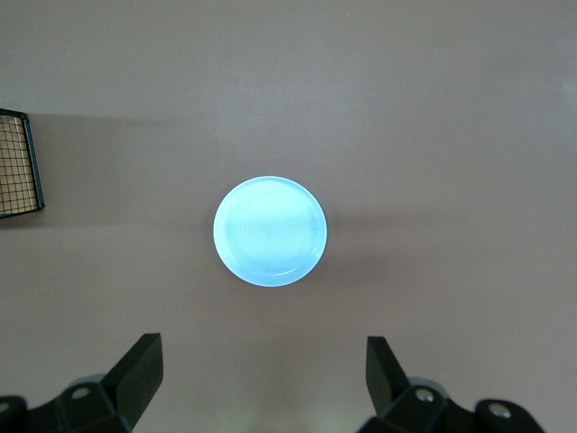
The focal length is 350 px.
the depth at the pale blue plate seen at <270, 231>?
Answer: about 586 mm
Give me the depth of the point seen at <433, 107>.
Answer: about 549 mm
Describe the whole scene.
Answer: A round, pale blue object sits on a plain greyish surface. Part of a dark wire basket with a beige lining shows at the left edge. Two black gripper fingers reach in from the bottom.
Estimate how far from the lens the spot at <318, 53> is.
Answer: about 537 mm
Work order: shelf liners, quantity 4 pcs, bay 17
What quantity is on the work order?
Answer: 4 pcs
Is the spot at <132, 280> in excess of 300 mm from the lens?
Answer: yes
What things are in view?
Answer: A round pale blue object, part of a dark wire basket, and two black gripper fingers.
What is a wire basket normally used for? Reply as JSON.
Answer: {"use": "holding or storing items"}
